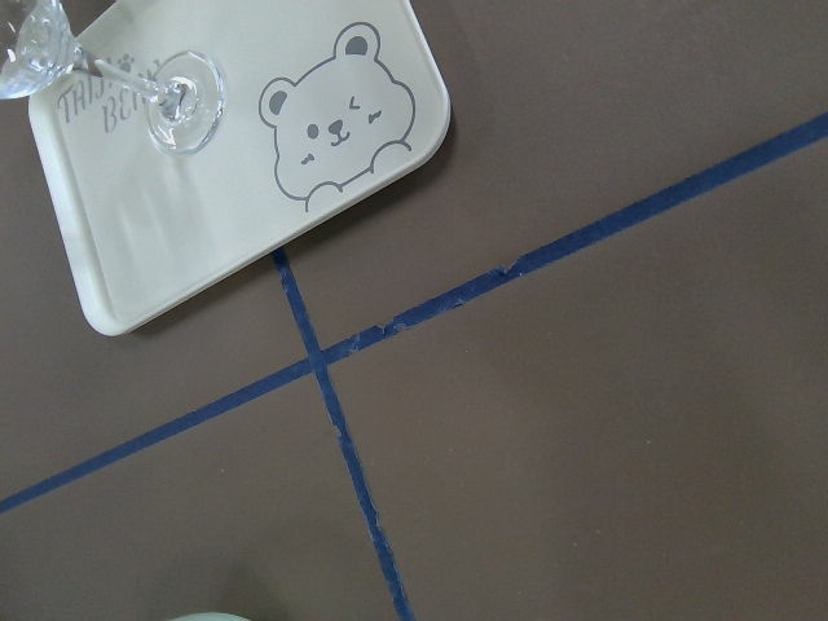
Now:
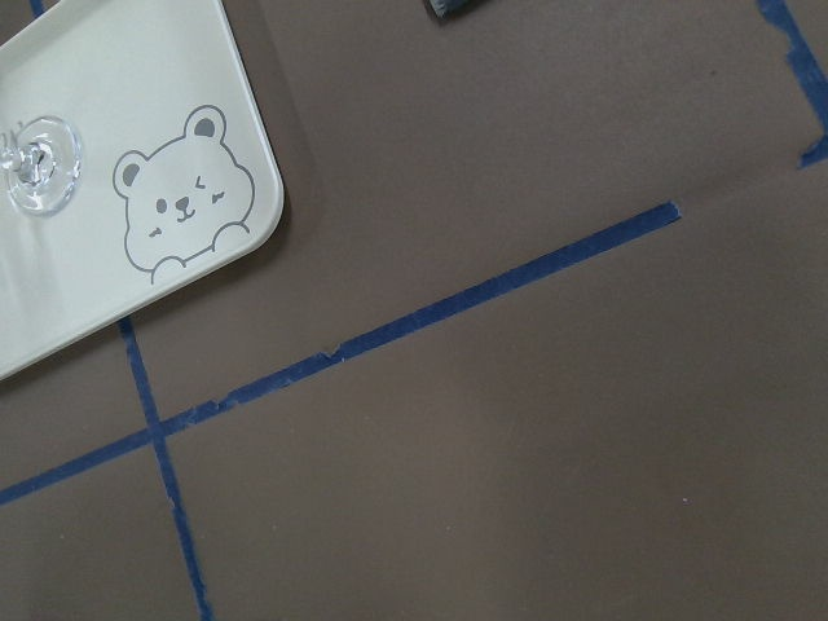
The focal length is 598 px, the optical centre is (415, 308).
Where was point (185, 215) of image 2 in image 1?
[339, 138]
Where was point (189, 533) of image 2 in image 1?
[357, 460]
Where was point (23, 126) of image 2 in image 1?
[161, 64]
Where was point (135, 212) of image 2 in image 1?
[284, 141]
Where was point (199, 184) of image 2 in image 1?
[354, 105]
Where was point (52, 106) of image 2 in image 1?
[190, 41]
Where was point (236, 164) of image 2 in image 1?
[393, 81]
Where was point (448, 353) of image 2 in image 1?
[642, 260]
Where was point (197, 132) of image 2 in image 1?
[348, 51]
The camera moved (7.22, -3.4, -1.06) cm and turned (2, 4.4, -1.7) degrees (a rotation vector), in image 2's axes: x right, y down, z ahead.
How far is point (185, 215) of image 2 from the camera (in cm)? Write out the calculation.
Same point in image 1: (339, 138)
Lens distortion: small
Without the rotation = (339, 138) rotated by (-2, -4.4, 1.7) degrees = (298, 156)
Parallax in x = 298 - 185 = 113 px
Pixels from centre = 298 - 415 = -117 px
Depth = (focal length × move right - pixels from centre × move ahead) / parallax = (598 × 7.22 - (-117) × (-1.06)) / 113 = (4317.56 - 124.02) / 113 = 4193.54 / 113 = 37.1 cm
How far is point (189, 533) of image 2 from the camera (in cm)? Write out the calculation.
Same point in image 1: (357, 460)
Lens distortion: small
Without the rotation = (357, 460) rotated by (-2, -4.4, 1.7) degrees = (305, 482)
Parallax in x = 305 - 189 = 116 px
Pixels from centre = 305 - 415 = -110 px
Depth = (focal length × move right - pixels from centre × move ahead) / parallax = (598 × 7.22 - (-110) × (-1.06)) / 116 = (4317.56 - 116.6) / 116 = 4200.96 / 116 = 36.2 cm
